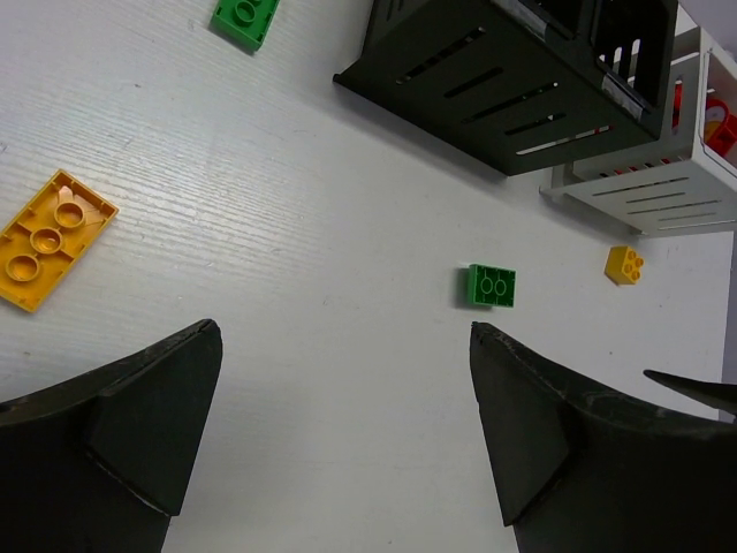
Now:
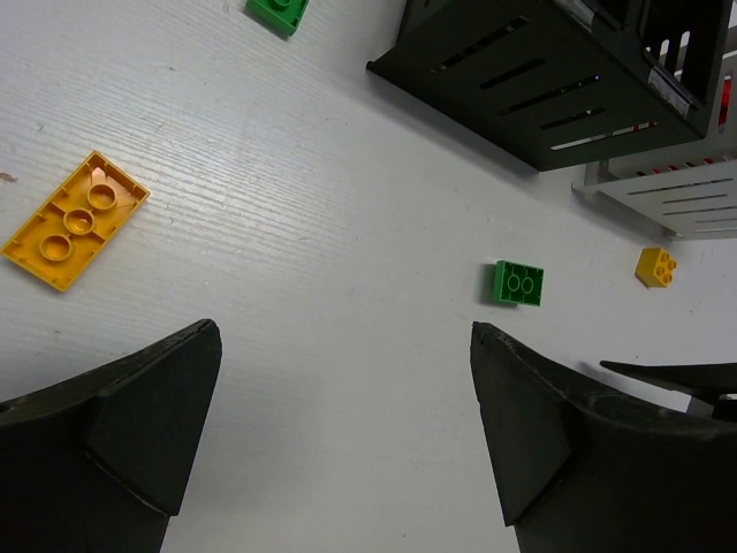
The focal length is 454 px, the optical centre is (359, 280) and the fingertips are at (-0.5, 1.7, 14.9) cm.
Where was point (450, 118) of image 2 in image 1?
[418, 126]
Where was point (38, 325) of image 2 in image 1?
[7, 347]
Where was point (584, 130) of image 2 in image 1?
[547, 135]
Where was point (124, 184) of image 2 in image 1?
[93, 202]
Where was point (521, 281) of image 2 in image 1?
[493, 284]
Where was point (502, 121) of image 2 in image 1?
[468, 128]
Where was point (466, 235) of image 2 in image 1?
[439, 241]
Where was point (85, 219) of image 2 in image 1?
[52, 238]
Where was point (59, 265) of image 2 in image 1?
[26, 285]
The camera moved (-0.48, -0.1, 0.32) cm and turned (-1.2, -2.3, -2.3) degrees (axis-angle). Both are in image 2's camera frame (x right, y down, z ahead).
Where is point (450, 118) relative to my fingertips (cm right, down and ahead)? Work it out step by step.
In image 1: (418, 126)
Lens distortion: small
With the camera's turn undone = (418, 126) rotated by (1.2, 2.3, 2.3) degrees = (444, 117)
Shift in x = 444 - 450 = -6 px, too small to triangulate
Depth ≈ 35.1 cm
Right of the camera ≈ 7.1 cm
Down from the camera ≈ -12.7 cm
Offset = (right, down, depth) - fingertips = (7.1, -12.7, 35.1) - (-0.5, 1.7, 14.9) = (7.6, -14.4, 20.2) cm
Between the fingers? no
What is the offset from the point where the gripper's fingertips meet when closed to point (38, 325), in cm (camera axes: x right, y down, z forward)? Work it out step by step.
In image 1: (7, 347)
Lens distortion: small
With the camera's turn undone = (7, 347) rotated by (1.2, 2.3, 2.3) degrees = (34, 322)
Shift in x = 34 - 38 = -4 px, too small to triangulate
Depth ≈ 22.8 cm
Right of the camera ≈ -16.4 cm
Down from the camera ≈ 2.3 cm
Offset = (right, down, depth) - fingertips = (-16.4, 2.3, 22.8) - (-0.5, 1.7, 14.9) = (-15.9, 0.6, 7.9) cm
Between the fingers? no
